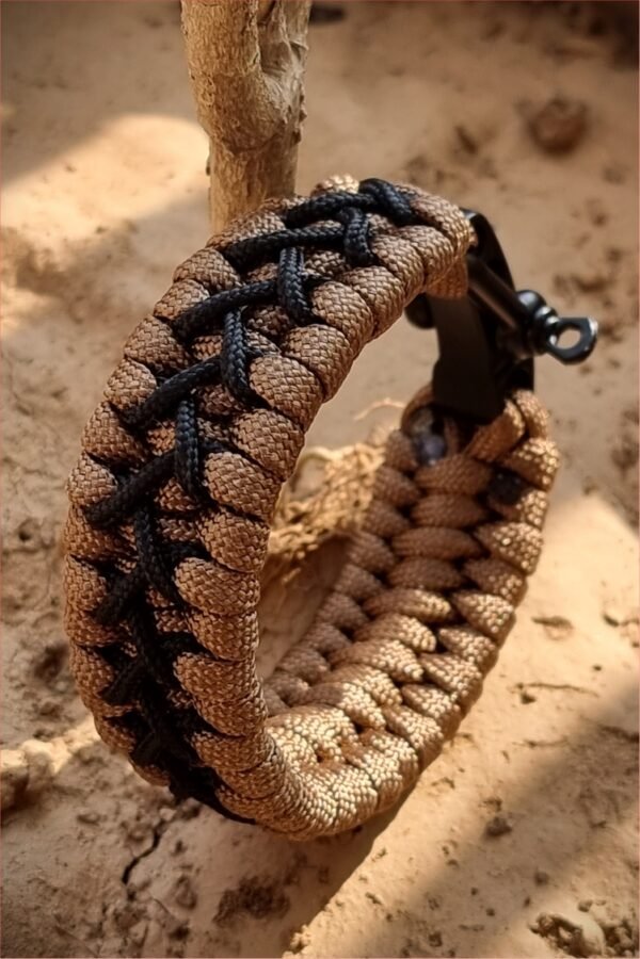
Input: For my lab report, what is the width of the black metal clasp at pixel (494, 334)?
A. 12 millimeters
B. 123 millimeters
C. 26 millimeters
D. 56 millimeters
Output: C
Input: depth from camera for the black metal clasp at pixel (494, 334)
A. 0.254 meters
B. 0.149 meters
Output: A
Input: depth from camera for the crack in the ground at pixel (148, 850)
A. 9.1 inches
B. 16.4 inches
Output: A
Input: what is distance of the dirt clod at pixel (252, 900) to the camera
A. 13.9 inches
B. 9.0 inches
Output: B
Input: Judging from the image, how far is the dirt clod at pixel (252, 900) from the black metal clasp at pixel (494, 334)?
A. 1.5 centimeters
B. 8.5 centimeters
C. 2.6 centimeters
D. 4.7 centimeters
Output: B
